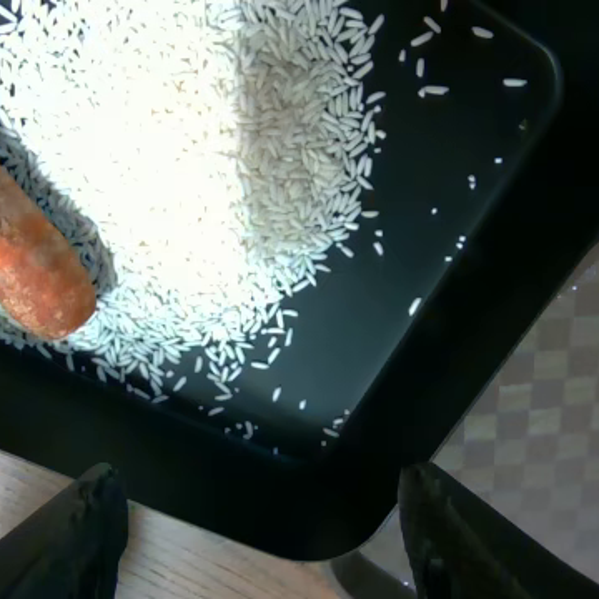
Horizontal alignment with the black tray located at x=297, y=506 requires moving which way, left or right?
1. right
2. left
1
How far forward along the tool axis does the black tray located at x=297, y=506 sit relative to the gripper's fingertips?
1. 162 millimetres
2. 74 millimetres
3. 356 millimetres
2
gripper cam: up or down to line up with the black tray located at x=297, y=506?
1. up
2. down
2
